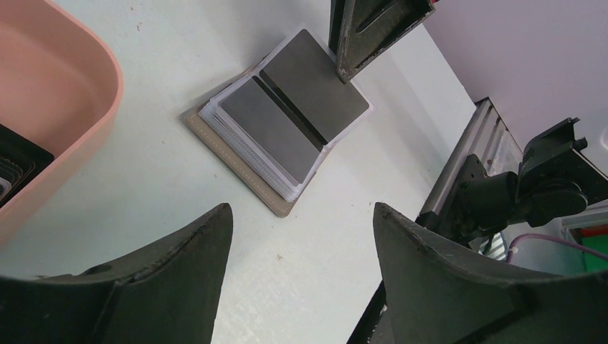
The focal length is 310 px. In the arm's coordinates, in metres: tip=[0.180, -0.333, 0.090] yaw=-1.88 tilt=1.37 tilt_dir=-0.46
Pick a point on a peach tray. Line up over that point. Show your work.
Peach tray: at (59, 69)
Spot straight below the gripper: (232, 241)
Offset right in the picture ~ -0.120 m
Offset up in the picture ~ 0.082 m
Picture right, in the arm's axes = (cos(yaw), sin(yaw)) = (cos(-1.88), sin(-1.88)) = (-0.304, -0.953)
Picture up, in the arm's axes = (-sin(yaw), cos(yaw)) = (0.953, -0.304)
Move = offset right * picture right + offset up * picture up = -0.120 * (-0.304, -0.953) + 0.082 * (0.953, -0.304) = (0.115, 0.089) m
Target = tip + move = (0.180, -0.333) + (0.115, 0.089) = (0.295, -0.244) m
Distance to move = sqrt(0.115**2 + 0.089**2) = 0.145 m
Lined up before moving (within 0.02 m)? 0.145 >= 0.02, so no
